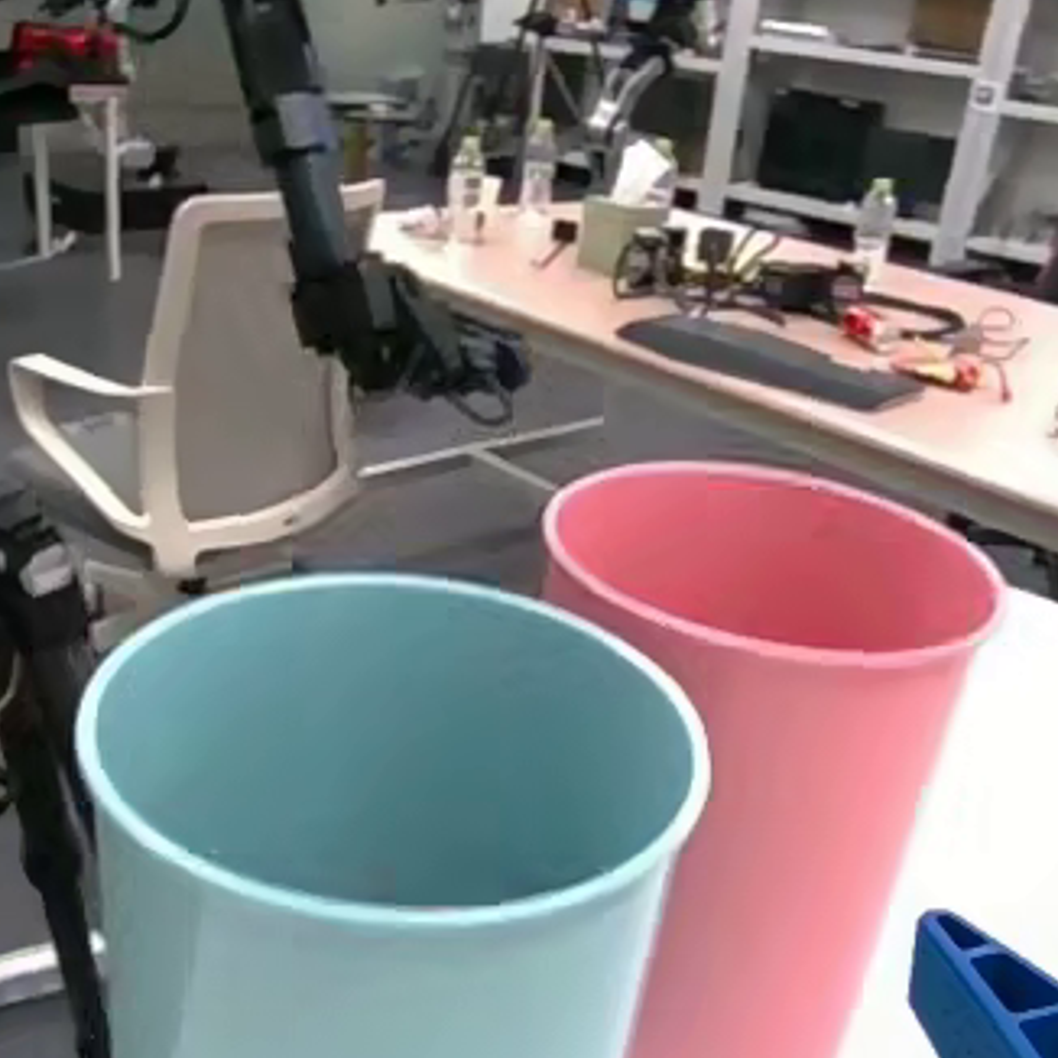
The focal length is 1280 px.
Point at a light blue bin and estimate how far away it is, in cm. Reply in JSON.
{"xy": [381, 942], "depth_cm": 26.8}
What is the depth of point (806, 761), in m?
0.40
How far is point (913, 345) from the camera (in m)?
2.05
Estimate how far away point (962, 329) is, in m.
2.16
